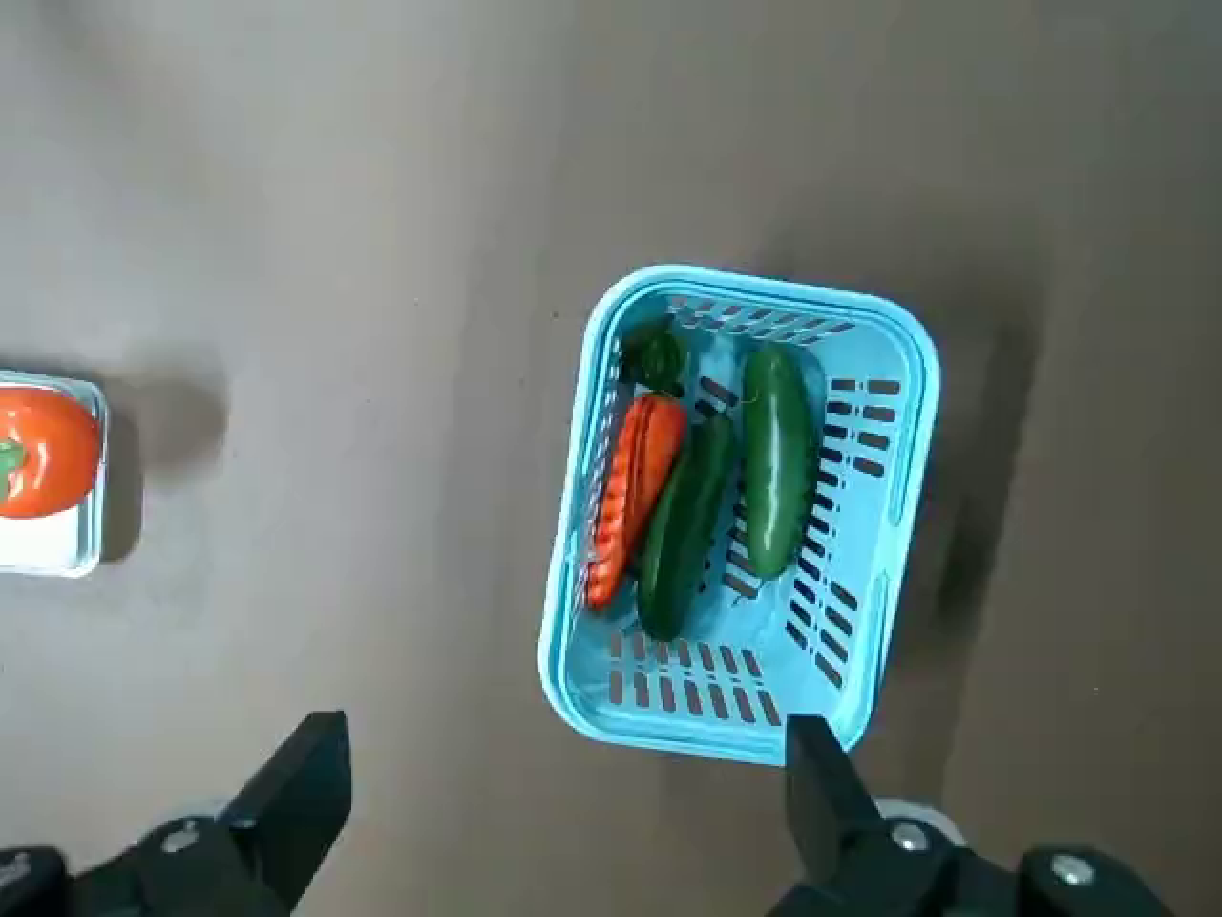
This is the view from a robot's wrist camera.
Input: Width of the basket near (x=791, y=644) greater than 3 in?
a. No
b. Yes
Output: b
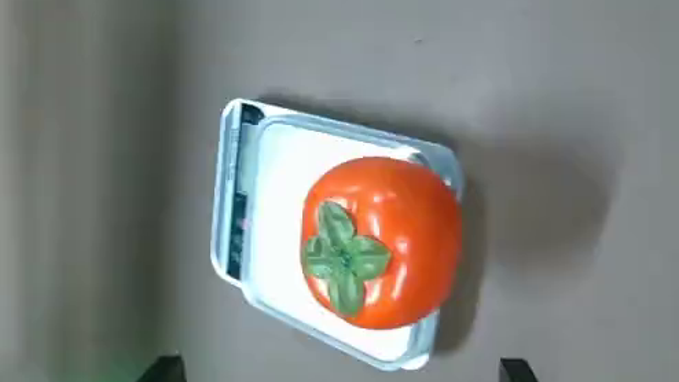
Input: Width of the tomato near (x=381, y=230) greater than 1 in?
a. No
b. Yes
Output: b
